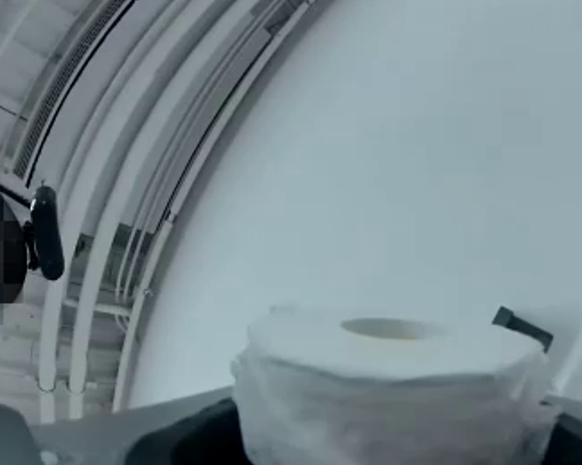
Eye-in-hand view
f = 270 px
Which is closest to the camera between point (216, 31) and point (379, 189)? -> Pretty sure it's point (379, 189).
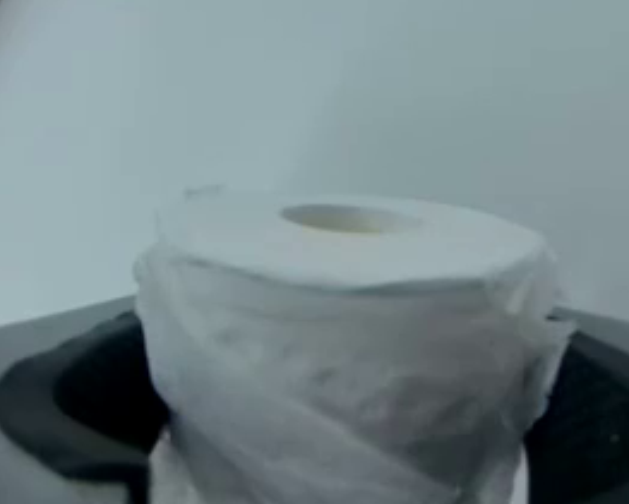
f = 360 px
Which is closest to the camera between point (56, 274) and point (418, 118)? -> Pretty sure it's point (418, 118).
